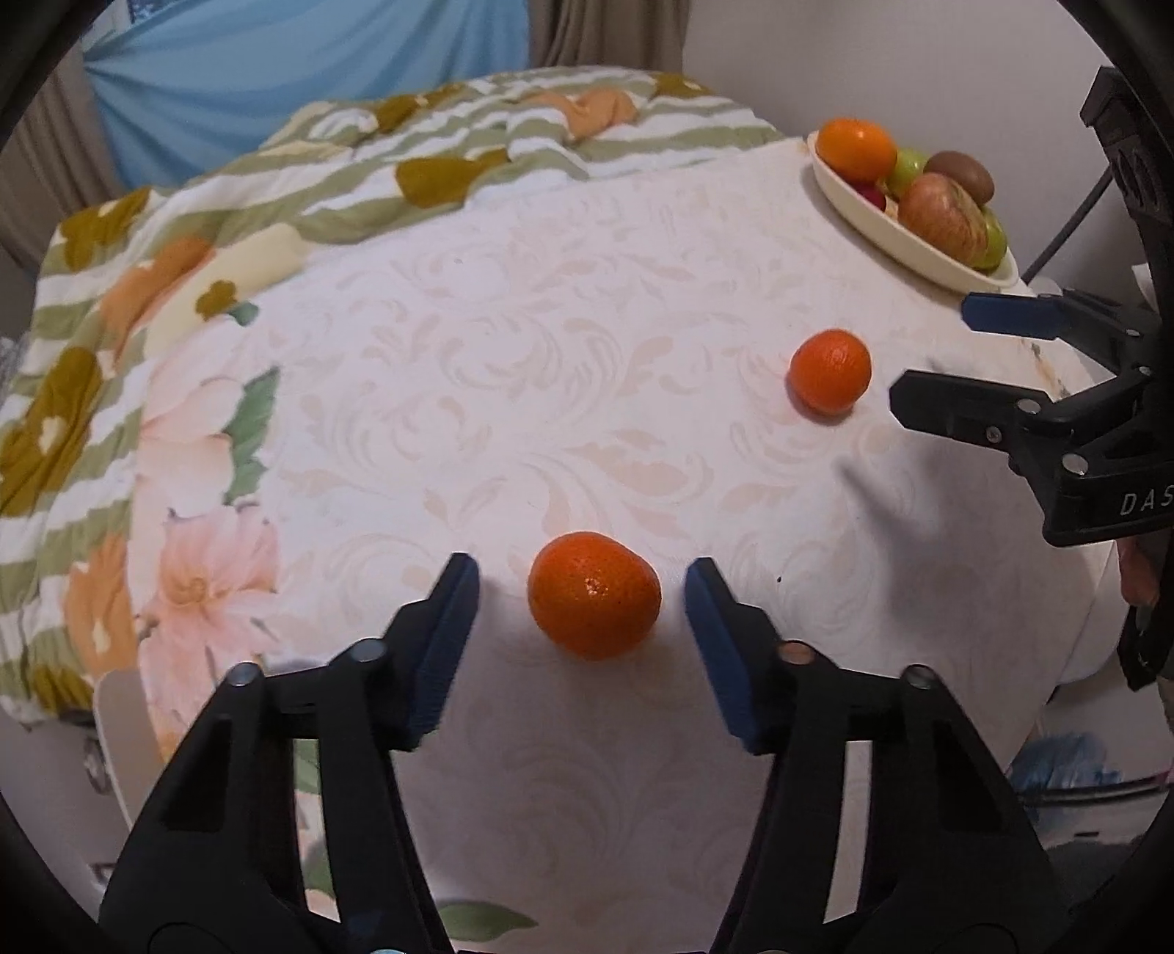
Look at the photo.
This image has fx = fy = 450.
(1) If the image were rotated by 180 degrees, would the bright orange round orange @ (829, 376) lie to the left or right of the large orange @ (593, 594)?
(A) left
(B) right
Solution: (A)
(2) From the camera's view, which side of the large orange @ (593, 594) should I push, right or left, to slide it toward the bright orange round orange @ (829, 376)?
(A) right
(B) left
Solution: (B)
